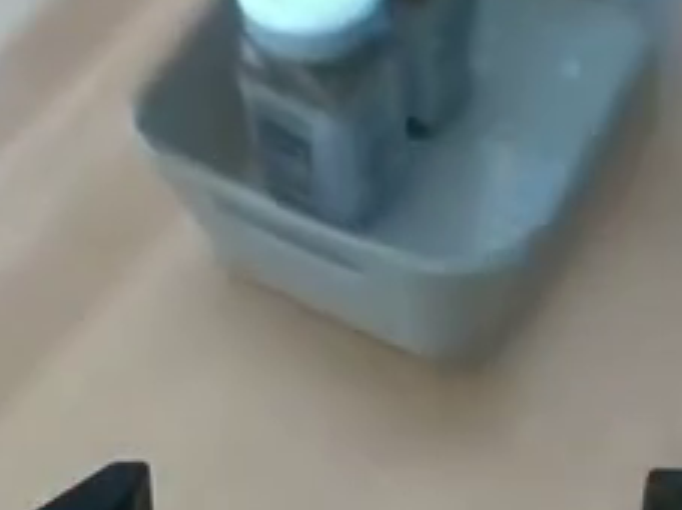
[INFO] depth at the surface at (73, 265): 0.398 m.
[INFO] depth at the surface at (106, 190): 0.417 m.
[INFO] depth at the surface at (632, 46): 0.410 m.
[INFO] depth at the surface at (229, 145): 0.376 m.
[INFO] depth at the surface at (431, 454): 0.344 m.
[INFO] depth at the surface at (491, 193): 0.398 m.
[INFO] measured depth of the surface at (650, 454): 0.338 m.
